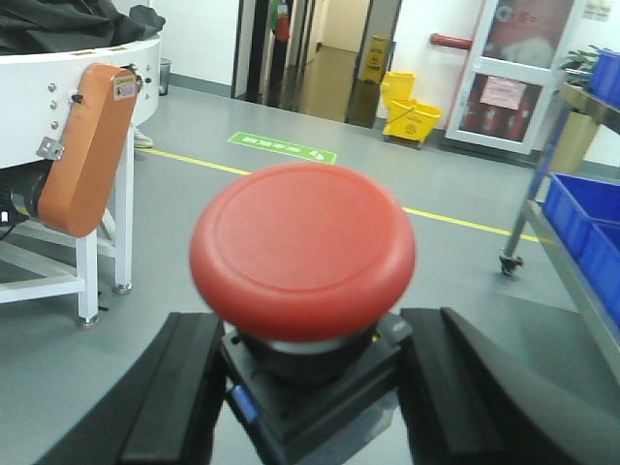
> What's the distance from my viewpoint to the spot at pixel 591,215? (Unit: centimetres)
Approximately 204.3 cm.
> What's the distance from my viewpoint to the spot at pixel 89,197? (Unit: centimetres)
Approximately 124.9 cm.
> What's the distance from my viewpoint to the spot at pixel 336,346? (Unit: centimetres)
Approximately 8.5 cm.
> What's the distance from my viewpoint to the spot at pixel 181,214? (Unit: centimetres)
Approximately 233.0 cm.
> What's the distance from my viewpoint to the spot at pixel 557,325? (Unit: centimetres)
Approximately 199.9 cm.
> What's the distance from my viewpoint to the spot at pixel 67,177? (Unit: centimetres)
Approximately 119.9 cm.
